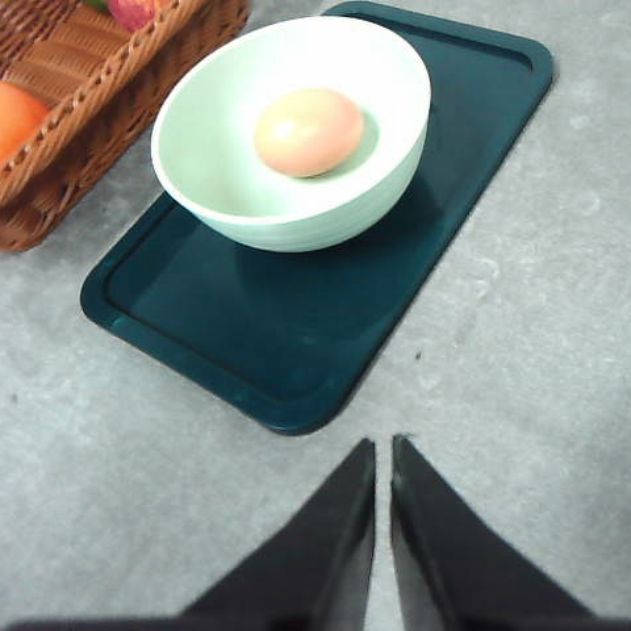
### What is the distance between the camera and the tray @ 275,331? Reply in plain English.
Measured from the camera, the tray @ 275,331 is 28.9 cm away.

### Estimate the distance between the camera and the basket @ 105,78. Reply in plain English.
The photo places the basket @ 105,78 at a depth of 31.3 cm.

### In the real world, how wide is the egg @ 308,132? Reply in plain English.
From the image, the width of the egg @ 308,132 is estimated at 5.5 cm.

